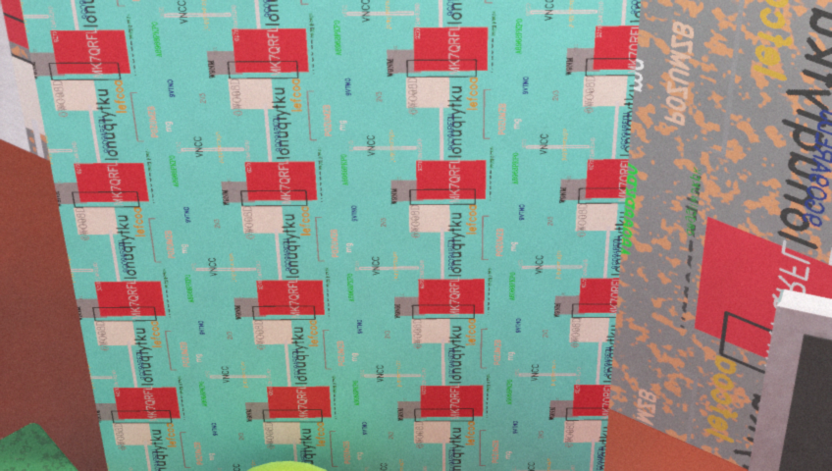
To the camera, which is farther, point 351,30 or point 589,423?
point 589,423

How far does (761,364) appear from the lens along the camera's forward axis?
100.8 cm

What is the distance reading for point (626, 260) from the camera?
3.325 feet

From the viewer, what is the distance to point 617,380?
107.5cm

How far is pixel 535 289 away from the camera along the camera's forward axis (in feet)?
2.35

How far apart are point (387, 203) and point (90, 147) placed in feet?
0.32

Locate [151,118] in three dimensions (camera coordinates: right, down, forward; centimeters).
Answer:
(-8.3, -3.7, 66.2)

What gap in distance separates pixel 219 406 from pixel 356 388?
0.05m

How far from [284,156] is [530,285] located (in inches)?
3.95

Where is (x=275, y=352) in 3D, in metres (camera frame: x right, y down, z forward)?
(-0.049, 0.041, 0.740)

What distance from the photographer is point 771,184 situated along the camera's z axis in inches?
36.60

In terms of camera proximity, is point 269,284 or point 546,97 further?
point 269,284

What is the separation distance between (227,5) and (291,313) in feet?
0.45

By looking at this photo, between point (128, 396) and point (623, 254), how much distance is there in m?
0.33

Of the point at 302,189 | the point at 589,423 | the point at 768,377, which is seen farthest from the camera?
the point at 589,423

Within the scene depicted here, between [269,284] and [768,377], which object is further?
[269,284]

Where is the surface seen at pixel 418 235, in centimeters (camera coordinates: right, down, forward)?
(0.1, 0.0, 69.8)

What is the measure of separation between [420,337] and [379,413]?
0.144ft

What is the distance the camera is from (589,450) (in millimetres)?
778

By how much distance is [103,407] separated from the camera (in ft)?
2.50

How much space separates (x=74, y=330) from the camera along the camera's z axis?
2.861 feet

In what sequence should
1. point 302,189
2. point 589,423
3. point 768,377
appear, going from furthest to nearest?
point 589,423 > point 302,189 > point 768,377

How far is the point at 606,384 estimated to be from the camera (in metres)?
0.75
